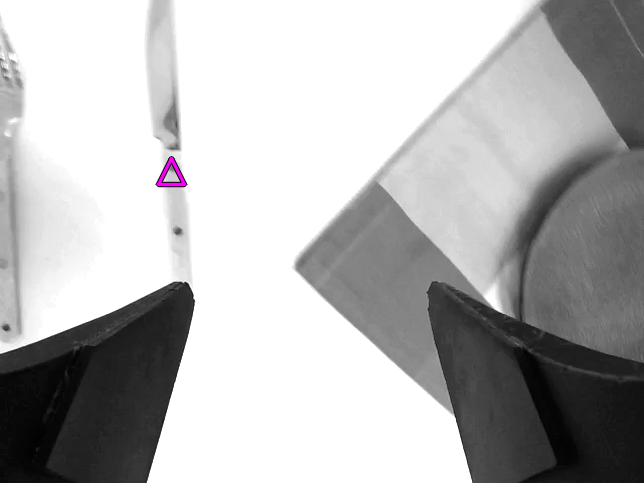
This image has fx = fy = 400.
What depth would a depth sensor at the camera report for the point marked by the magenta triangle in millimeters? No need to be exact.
282
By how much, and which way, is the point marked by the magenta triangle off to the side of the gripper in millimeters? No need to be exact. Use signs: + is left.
104
